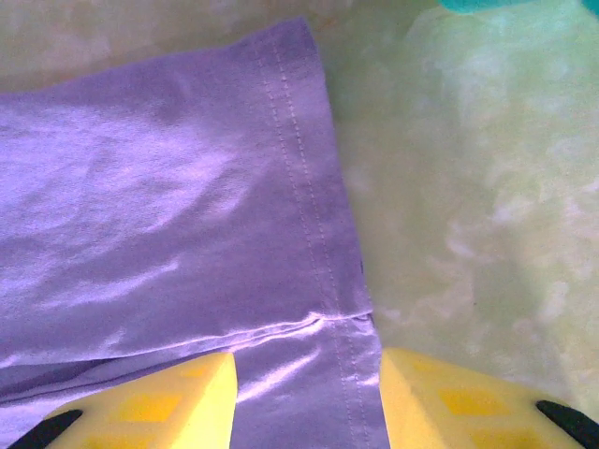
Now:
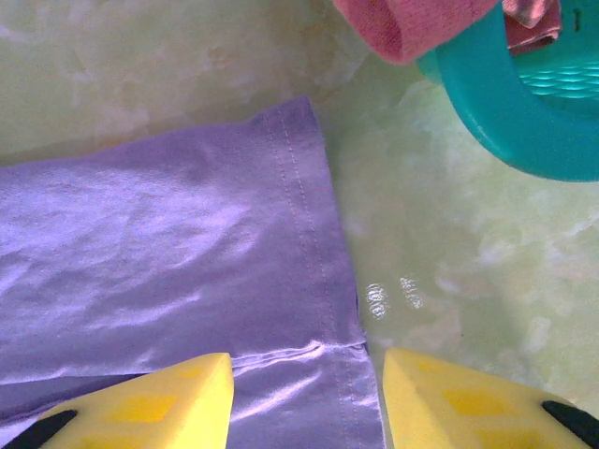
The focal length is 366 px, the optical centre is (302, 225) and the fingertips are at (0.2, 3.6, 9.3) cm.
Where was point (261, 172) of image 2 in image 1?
[248, 109]
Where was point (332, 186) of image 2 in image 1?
[333, 128]
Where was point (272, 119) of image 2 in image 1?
[262, 42]
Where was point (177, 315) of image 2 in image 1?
[151, 288]
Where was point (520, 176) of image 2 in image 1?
[540, 122]
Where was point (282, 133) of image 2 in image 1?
[273, 58]
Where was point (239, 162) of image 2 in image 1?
[221, 95]
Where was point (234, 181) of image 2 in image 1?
[216, 120]
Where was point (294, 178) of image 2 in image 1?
[288, 116]
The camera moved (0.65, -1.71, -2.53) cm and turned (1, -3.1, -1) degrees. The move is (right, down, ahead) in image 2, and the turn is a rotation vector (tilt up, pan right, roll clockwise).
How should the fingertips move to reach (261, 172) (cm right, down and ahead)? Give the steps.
Match in image 1: (248, 109)
Lens distortion: small
With the camera's turn undone = (248, 109) rotated by (-1, 3.1, 1) degrees = (270, 116)
Shift in y = 116 - 172 = -56 px
Pixels from centre = 116 - 225 = -109 px
Depth = (focal length · move down - pixels from centre · move ahead) / shift = (366 · (-1.71) - (-109) · (-2.53)) / (-56) = (-625.86 - 275.77) / (-56) = -901.63 / (-56) = 16.1 cm
Right of the camera = (x - centre x) · depth / focal length = (261 - 302) · 16.1 / 366 = -1.8 cm
Down from the camera = (y - centre y) · depth / focal length = (172 - 225) · 16.1 / 366 = -2.3 cm
Offset = (right, down, depth) - fingertips = (-1.8, -2.3, 16.1) - (0.2, 3.6, 9.3) = (-2.0, -5.9, 6.8) cm
Would closing now pinch that exact spot? no
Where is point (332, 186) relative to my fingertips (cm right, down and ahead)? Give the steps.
Match in image 1: (333, 128)
Lens distortion: small
With the camera's turn undone = (333, 128) rotated by (-1, 3.1, 1) degrees = (355, 135)
Shift in y = 135 - 186 = -51 px
Pixels from centre = 135 - 225 = -90 px
Depth = (focal length · move down - pixels from centre · move ahead) / shift = (366 · (-1.71) - (-90) · (-2.53)) / (-51) = (-625.86 - 227.7) / (-51) = -853.56 / (-51) = 16.7 cm
Right of the camera = (x - centre x) · depth / focal length = (332 - 302) · 16.7 / 366 = 1.4 cm
Down from the camera = (y - centre y) · depth / focal length = (186 - 225) · 16.7 / 366 = -1.8 cm
Offset = (right, down, depth) - fingertips = (1.4, -1.8, 16.7) - (0.2, 3.6, 9.3) = (1.2, -5.4, 7.4) cm
Would closing now pinch that exact spot? no
